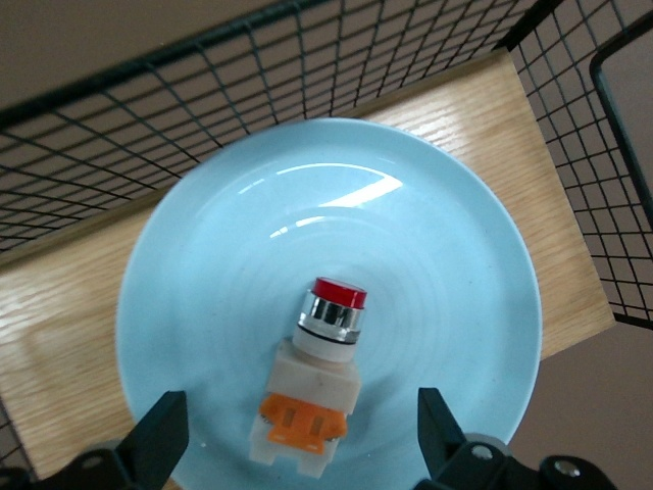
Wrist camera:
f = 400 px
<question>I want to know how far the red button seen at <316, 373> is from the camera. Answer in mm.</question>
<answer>170 millimeters</answer>
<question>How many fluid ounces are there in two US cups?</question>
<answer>There are 16 US fluid ounces in two US cups.</answer>
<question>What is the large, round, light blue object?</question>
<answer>A plate</answer>
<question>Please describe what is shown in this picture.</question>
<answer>A push-button switch lies on a round, glossy dish resting on a wooden surface beside black wire mesh, with two dark gripper fingers visible at the bottom edge.</answer>
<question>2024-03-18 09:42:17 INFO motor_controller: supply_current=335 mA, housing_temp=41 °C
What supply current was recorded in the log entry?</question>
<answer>The recorded supply current was 335 mA.</answer>
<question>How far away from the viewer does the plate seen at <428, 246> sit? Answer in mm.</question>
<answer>200 millimeters</answer>
